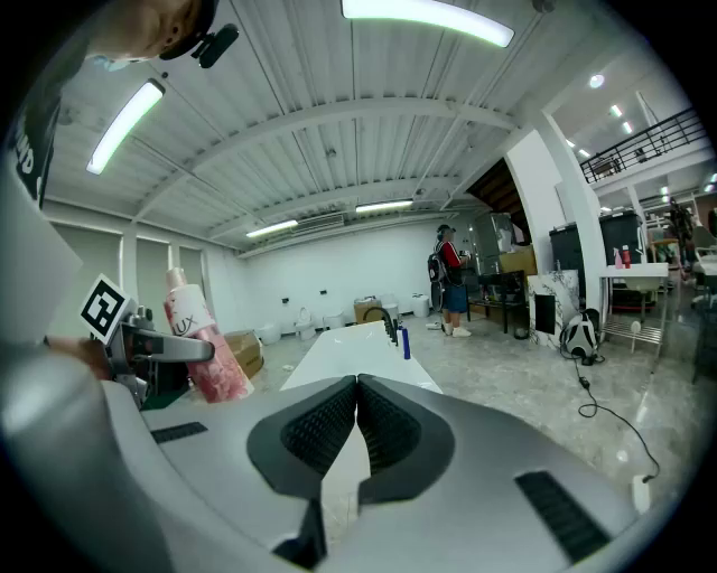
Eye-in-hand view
point [229, 177]/the bottle at [222, 376] farther from lens	Point [229, 177].
point [473, 391] depth (from camera)	3.7 feet.
point [427, 303] behind point [487, 369] (depth)	8.4 feet.
depth at point [300, 144]	5.5 feet.
